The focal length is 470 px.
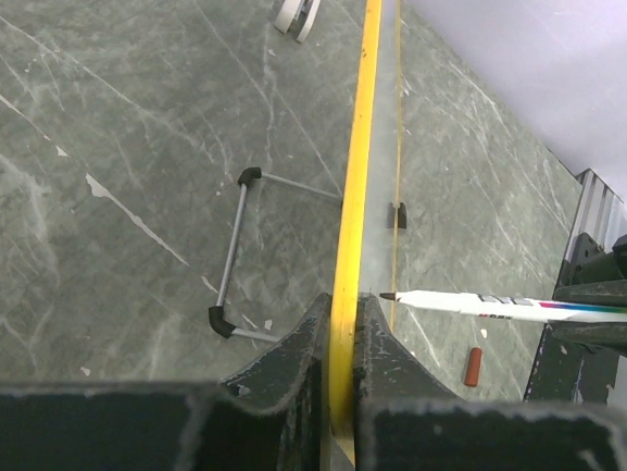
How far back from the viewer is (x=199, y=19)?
0.506 meters

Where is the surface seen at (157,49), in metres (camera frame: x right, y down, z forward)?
(-0.144, -0.173, 0.460)

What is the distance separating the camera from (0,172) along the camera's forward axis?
1.128 feet

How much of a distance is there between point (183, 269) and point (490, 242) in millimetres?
375

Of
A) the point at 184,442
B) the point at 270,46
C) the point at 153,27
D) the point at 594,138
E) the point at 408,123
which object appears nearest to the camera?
the point at 184,442

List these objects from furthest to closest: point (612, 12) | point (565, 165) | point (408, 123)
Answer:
point (565, 165)
point (612, 12)
point (408, 123)

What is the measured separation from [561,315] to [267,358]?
0.508ft

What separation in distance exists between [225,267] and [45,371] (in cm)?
13.9

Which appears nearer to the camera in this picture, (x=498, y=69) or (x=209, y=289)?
(x=209, y=289)

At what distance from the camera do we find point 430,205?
54.3 centimetres

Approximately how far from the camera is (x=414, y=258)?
48.9cm

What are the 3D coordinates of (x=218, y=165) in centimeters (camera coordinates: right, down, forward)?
(-8.2, -6.1, 42.9)

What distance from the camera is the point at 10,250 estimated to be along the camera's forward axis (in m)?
0.323

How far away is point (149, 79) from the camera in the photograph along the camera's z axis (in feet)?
1.444

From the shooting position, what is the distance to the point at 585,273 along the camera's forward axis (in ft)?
1.953

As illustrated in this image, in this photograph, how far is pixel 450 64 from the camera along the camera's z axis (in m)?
0.726

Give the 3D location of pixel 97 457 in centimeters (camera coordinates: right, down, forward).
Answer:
(-1.4, 1.4, 3.1)

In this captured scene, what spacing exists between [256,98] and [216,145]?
83 mm

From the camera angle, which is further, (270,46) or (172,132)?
(270,46)

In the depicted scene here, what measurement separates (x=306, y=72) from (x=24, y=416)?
0.552 metres

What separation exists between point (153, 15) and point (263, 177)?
19.6 cm

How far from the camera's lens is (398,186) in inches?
20.44

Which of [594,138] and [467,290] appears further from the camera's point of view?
[594,138]
